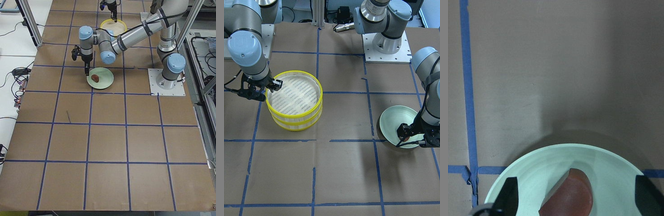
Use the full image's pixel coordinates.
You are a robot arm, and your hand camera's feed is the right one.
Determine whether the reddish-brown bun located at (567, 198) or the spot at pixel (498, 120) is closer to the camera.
The reddish-brown bun located at (567, 198)
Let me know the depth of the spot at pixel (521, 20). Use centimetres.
Roughly 22.8 cm
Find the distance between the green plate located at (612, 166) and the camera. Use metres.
Roughly 0.224 m
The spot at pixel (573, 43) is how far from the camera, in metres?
Roughly 0.226 m
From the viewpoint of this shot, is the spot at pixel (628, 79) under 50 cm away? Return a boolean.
True
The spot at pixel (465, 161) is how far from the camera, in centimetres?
Roughly 25.0 cm
